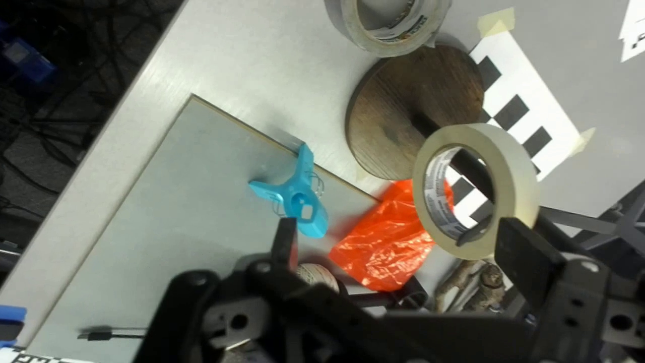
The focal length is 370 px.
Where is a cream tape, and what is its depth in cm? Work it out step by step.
Pixel: (496, 23)
Opposite edges: (478, 28), (514, 17)
Apparent size = √((514 - 478)² + (28 - 17)²) = 38 px
Real size ≈ 4.3 cm
Distance = focal length × real size / apparent size = 370 × 4.3 / 38 = 41.9 cm
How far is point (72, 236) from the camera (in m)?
0.405
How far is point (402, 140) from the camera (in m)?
0.446
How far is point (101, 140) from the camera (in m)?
0.355
